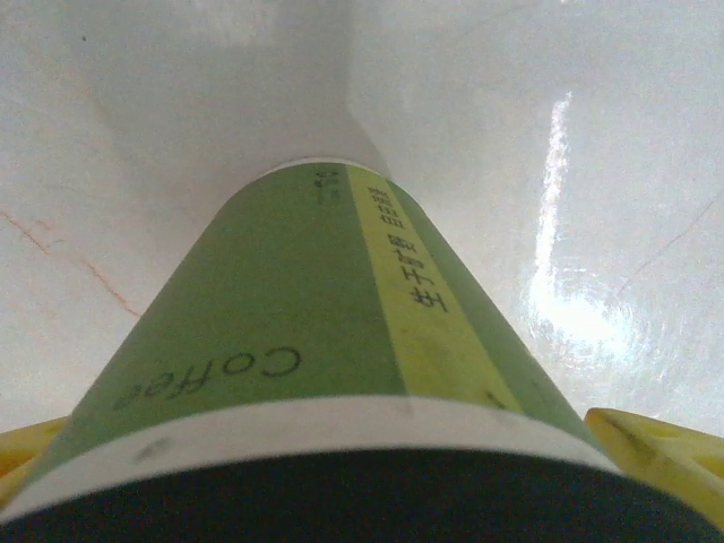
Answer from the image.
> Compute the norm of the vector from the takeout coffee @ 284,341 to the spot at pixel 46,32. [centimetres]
10.1
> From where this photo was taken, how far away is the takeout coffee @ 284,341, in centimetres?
5.2
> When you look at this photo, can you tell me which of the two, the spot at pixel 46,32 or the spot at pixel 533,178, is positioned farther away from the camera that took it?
spot at pixel 533,178
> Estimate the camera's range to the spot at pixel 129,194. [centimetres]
12.2
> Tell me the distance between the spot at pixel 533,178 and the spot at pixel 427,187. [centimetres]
3.1
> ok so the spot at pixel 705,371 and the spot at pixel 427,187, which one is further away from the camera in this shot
spot at pixel 705,371
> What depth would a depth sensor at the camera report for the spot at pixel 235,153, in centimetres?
11.8
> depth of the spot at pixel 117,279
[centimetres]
13.6
